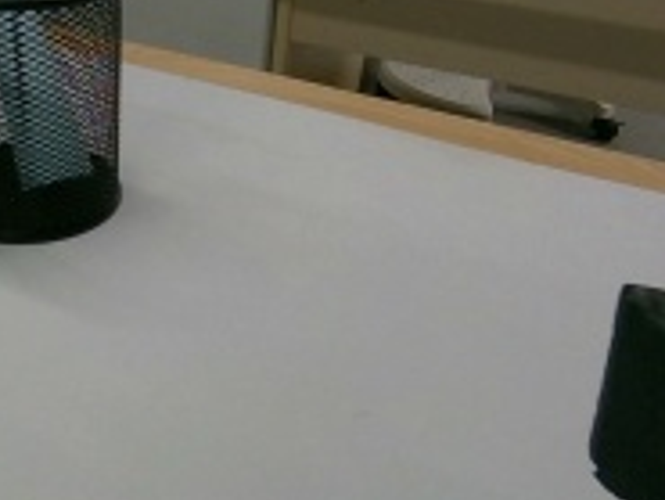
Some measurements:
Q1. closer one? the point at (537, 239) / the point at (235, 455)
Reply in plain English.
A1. Between the point at (537, 239) and the point at (235, 455), the one more in the foreground is the point at (235, 455).

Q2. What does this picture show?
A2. It shows a mostly bare white tabletop with a black mesh cup at the left and part of a dark object at the right edge.

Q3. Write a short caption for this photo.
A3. Black mesh holder on a white table

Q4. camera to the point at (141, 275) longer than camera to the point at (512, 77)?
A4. no

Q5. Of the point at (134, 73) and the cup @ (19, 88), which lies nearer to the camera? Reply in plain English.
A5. The nearer to the camera, of the point at (134, 73) and the cup @ (19, 88), is the cup @ (19, 88).

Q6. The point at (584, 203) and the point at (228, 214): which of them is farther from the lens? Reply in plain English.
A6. When the point at (584, 203) and the point at (228, 214) are compared by camera distance, the farther is the point at (584, 203).

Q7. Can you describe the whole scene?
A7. A white table with a light wood edge fills most of the view, and a black mesh holder with some things inside stands at the upper left. A dark, blocky shape comes in at the lower right, possibly part of the gripper. Beyond the table there is a beige piece of furniture, with a white object and a grey object partly visible below it.

